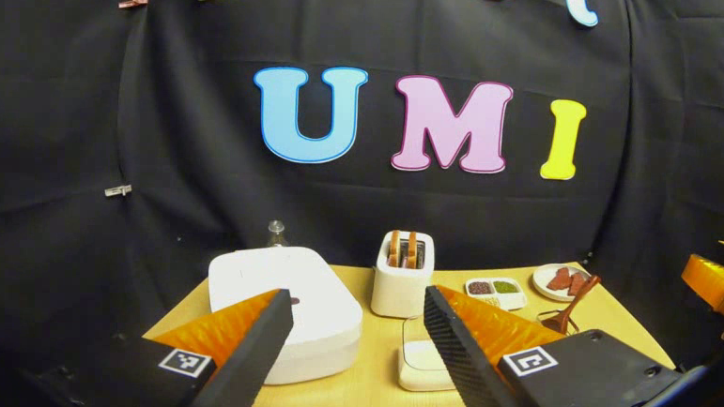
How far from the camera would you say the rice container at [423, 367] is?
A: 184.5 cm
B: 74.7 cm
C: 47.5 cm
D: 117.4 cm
C: 47.5 cm

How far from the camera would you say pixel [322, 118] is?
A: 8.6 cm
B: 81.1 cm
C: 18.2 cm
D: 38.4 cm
B: 81.1 cm

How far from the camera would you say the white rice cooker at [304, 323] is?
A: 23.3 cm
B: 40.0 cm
B: 40.0 cm

